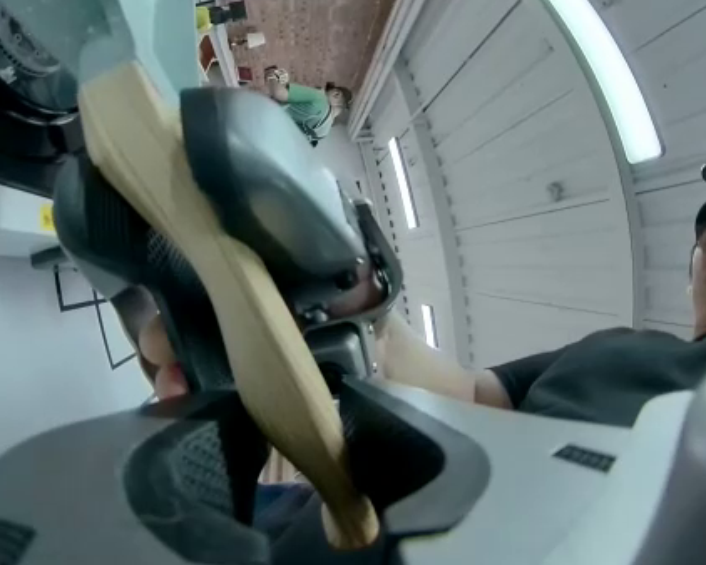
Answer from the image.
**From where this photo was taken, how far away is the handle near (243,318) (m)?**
around 0.069 meters

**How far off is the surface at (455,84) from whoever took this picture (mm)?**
around 2050 millimeters

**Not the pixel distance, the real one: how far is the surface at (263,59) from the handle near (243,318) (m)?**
around 3.474 meters

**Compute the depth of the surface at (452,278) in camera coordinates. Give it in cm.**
around 290.5 centimeters

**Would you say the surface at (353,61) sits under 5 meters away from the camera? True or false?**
true

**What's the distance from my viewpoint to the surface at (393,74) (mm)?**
around 2647 millimeters

